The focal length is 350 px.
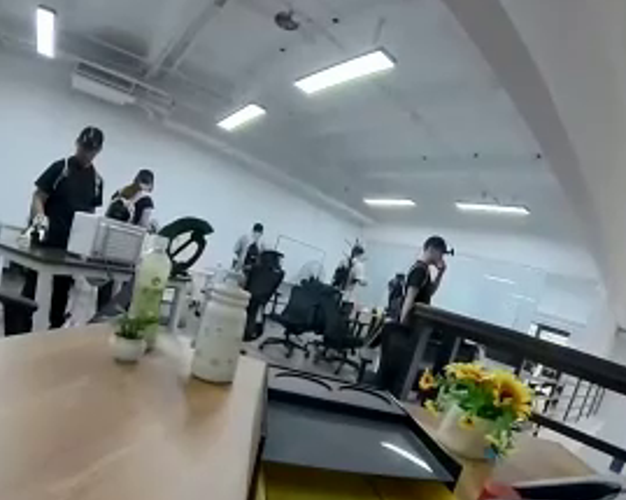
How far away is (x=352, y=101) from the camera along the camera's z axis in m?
4.725

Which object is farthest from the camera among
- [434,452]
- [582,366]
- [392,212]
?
[392,212]

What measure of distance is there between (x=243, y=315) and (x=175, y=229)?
600 millimetres

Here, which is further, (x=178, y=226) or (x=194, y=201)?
(x=194, y=201)

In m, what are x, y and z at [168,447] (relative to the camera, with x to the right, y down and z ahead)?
(-0.168, 0.201, 0.341)

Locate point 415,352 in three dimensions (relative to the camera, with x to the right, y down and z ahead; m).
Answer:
(0.399, 0.395, 1.306)

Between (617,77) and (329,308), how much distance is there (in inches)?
148.56

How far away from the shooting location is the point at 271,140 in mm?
6303

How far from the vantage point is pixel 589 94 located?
5.820 ft

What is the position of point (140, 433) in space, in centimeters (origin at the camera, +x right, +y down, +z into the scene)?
(-20.4, 19.0, 35.5)

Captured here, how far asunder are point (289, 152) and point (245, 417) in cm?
625.7

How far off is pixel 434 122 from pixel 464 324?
390.5cm

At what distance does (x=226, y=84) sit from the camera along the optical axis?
5268 mm

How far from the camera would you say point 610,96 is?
200.6cm

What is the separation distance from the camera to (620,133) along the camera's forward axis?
225.7 cm

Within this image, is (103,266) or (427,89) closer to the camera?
(103,266)

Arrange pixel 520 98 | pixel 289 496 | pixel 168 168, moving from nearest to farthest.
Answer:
pixel 289 496 < pixel 520 98 < pixel 168 168

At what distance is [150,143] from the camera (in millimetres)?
5340

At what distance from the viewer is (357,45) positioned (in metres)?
3.715

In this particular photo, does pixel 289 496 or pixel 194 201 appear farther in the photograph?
pixel 194 201

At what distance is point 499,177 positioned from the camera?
480.3cm

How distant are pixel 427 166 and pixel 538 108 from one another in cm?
400.4

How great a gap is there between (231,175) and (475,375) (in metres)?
5.822
